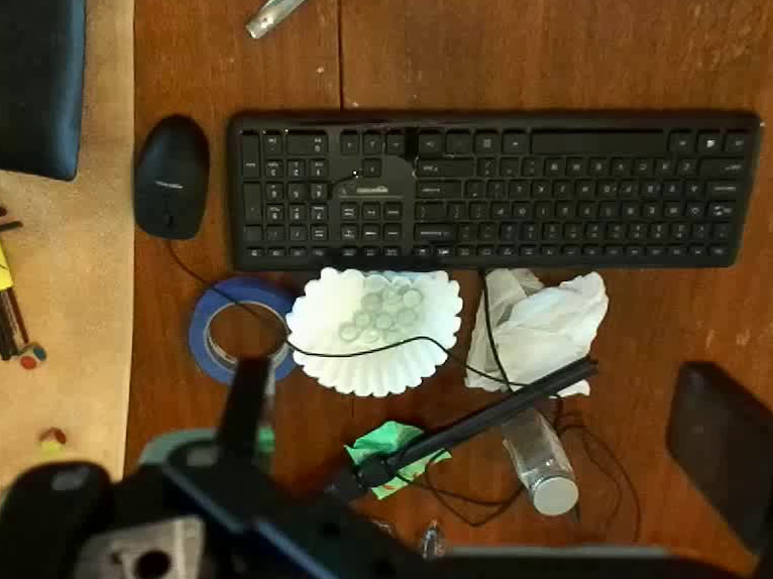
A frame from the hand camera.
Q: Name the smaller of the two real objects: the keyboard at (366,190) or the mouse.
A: mouse
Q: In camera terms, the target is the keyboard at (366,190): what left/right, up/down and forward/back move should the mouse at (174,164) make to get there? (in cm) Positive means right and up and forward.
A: [+16.1, -1.8, +1.8]
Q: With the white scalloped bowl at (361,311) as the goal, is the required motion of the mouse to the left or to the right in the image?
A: right
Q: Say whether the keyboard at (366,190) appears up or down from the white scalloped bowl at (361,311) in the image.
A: up
